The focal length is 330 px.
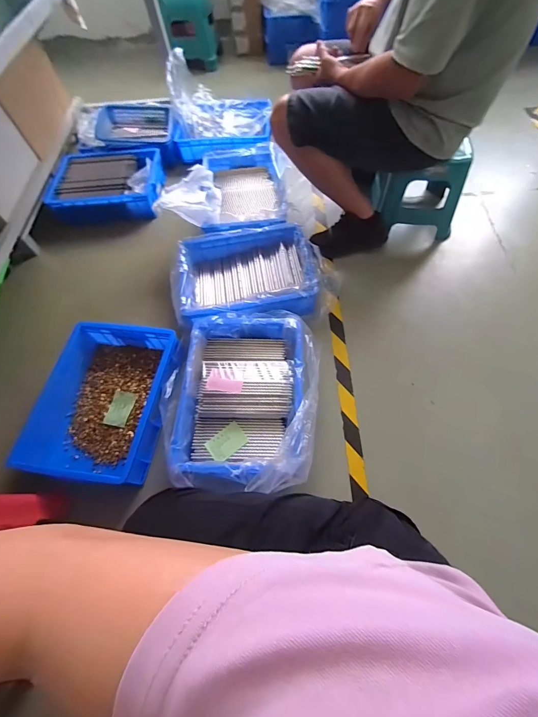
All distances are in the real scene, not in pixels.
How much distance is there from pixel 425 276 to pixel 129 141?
1.279 m

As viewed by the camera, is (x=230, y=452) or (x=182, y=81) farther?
(x=182, y=81)

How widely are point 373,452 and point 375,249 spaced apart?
0.694 metres

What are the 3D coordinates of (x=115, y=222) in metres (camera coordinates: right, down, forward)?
(-0.549, -0.496, 1.198)

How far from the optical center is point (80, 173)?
125.7cm

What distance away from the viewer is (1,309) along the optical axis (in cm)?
109.1

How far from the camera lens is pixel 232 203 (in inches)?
46.71

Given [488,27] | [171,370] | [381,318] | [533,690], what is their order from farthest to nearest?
[381,318]
[171,370]
[488,27]
[533,690]

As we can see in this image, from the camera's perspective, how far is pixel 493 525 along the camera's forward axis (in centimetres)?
85.0

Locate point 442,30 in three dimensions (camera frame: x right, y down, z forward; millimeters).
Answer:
(310, -583, 538)

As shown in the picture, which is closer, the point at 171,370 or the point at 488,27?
the point at 488,27

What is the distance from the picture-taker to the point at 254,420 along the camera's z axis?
2.755ft

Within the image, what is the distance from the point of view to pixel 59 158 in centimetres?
125.4

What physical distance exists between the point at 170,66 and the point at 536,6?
3.938 ft

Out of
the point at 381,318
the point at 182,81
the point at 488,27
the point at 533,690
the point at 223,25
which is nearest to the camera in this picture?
the point at 533,690

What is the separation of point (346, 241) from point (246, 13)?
142.6cm

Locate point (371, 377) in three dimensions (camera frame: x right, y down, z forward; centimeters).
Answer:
(36.8, 6.3, 114.3)

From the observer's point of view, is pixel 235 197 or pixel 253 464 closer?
pixel 253 464

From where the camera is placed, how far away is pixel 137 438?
797 mm

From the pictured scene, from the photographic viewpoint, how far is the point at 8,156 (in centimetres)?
102.4

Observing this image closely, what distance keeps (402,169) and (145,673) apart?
1164 millimetres

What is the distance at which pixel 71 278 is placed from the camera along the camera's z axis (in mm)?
1188

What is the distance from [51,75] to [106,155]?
0.324 meters
